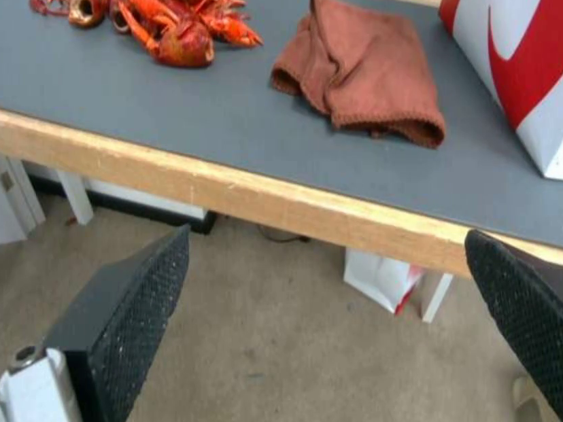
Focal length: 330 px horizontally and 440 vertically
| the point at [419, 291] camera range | 42 inches |
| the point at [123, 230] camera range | 46 inches |
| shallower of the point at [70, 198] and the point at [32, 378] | The point at [32, 378] |
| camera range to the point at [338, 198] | 8 inches |
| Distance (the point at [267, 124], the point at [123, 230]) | 42 inches |
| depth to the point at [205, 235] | 47 inches |
